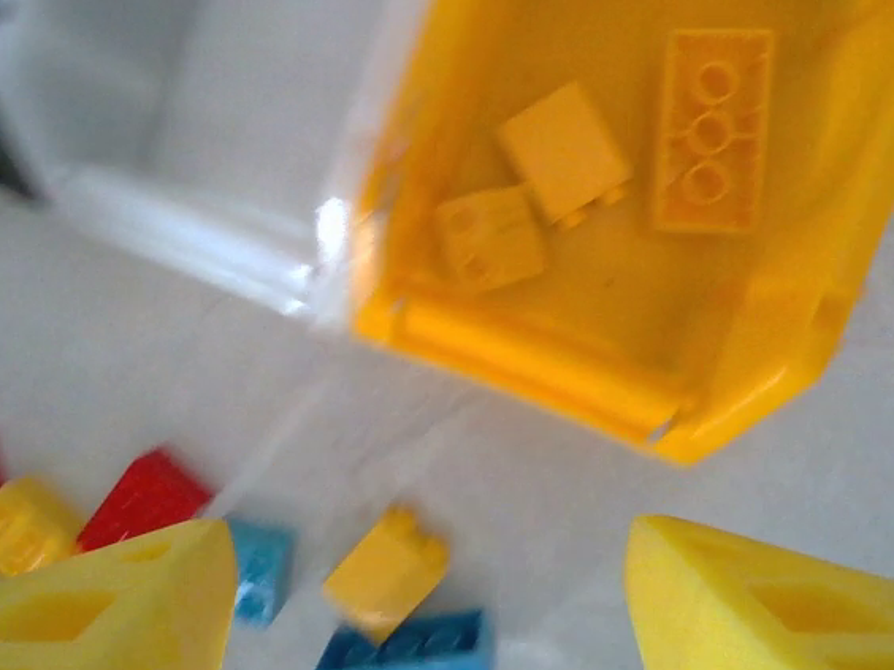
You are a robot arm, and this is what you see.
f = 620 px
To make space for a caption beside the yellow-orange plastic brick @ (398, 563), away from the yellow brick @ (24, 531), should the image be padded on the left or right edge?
right
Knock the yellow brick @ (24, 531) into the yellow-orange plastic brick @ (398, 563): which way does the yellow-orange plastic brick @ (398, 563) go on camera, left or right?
right
